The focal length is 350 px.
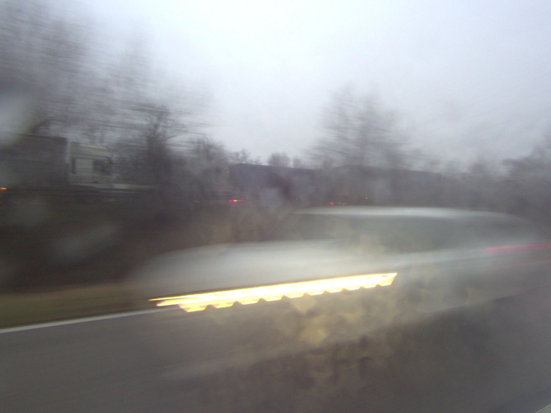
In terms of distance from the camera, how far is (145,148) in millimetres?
11143

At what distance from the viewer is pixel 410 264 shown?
3792 mm

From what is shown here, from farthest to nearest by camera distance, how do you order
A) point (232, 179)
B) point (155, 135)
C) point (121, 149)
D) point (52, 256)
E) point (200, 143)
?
point (232, 179)
point (200, 143)
point (155, 135)
point (121, 149)
point (52, 256)

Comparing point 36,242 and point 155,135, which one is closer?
point 36,242

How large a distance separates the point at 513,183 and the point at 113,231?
2404cm

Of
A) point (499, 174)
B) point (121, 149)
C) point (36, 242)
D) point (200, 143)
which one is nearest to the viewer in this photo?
point (36, 242)

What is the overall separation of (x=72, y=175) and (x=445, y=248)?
10.0 metres

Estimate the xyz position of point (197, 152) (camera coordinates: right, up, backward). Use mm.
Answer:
(-2972, 1966, -13206)

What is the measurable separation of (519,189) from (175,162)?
810 inches

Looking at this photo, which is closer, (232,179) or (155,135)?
(155,135)

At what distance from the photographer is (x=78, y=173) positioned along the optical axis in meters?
8.86

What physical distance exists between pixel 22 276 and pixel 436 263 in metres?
11.4

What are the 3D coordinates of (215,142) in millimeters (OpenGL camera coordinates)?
(-2370, 2408, -13558)

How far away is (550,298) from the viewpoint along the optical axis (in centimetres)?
495

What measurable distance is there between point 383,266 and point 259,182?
32.3 feet

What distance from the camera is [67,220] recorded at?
9383 millimetres

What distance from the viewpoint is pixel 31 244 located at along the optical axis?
370 inches

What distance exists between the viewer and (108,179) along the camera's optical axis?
9684 millimetres

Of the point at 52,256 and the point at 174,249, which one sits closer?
the point at 52,256

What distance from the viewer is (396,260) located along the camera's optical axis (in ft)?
12.5

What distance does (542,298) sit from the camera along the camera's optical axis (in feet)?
15.7

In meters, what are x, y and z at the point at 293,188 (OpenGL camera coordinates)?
(0.62, 0.61, -12.24)

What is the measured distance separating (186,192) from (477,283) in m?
8.53
